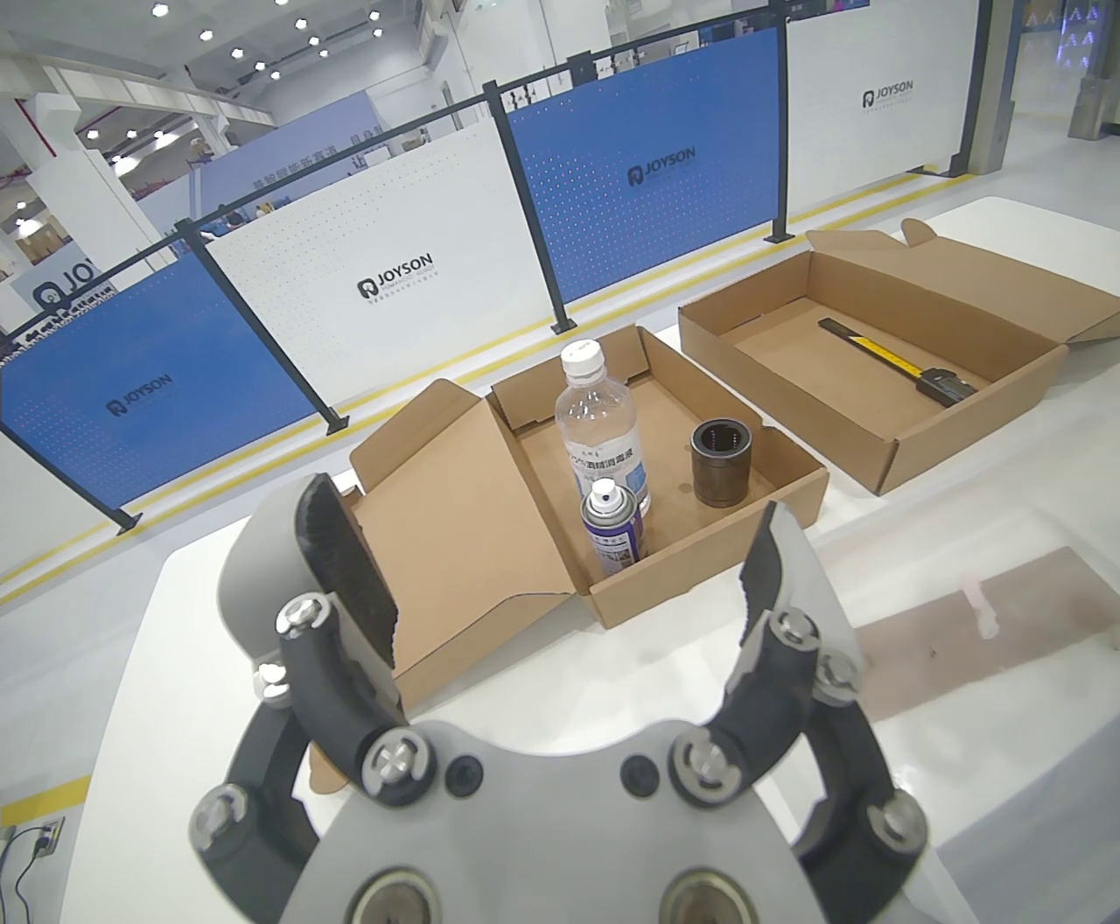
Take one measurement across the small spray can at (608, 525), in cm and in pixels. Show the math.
Real size ≈ 4.1 cm
Endpoints: (589, 533), (640, 513)
Size in pixels = √((640 - 589)² + (533 - 513)²) = 55 px
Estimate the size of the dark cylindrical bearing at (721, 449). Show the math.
Real size ≈ 8.1 cm
Endpoints: (721, 418), (721, 507)
Size in pixels = 507 - 418 = 89 px
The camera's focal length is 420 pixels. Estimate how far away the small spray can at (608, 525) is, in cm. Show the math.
Distance from the camera = focal length × real size / size in pixels = 420 × 4.1 / 55 = 31.3 cm
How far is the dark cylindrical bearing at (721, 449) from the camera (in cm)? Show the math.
Distance from the camera = focal length × real size / size in pixels = 420 × 8.1 / 89 = 38.2 cm
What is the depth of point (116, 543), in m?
2.315
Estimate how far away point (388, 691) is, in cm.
8.4
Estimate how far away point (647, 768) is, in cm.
6.0
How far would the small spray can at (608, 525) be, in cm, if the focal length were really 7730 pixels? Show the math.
Distance from the camera = focal length × real size / size in pixels = 7730 × 4.1 / 55 = 576.2 cm
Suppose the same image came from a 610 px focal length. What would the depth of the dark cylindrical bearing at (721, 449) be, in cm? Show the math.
Distance from the camera = focal length × real size / size in pixels = 610 × 8.1 / 89 = 55.5 cm
